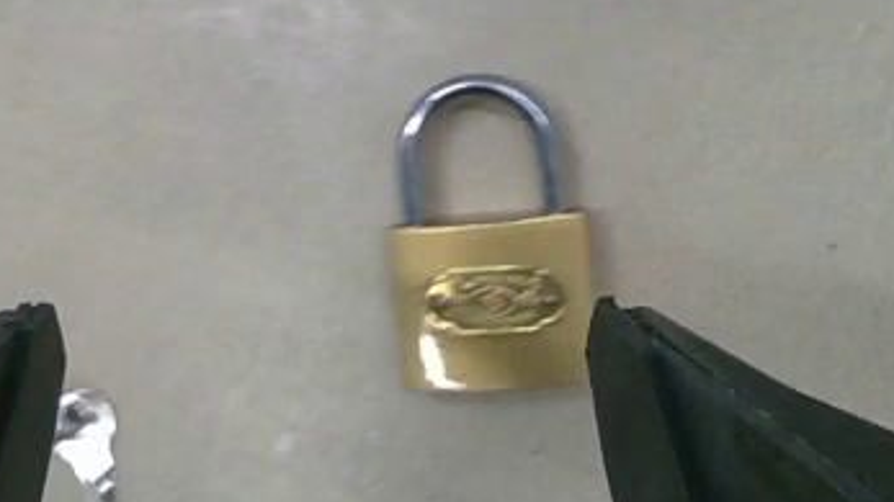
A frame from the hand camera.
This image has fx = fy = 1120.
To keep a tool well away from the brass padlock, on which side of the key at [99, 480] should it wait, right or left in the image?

Left

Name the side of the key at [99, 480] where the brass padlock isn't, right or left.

Left

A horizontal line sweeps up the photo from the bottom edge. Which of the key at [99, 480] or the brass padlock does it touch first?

The key

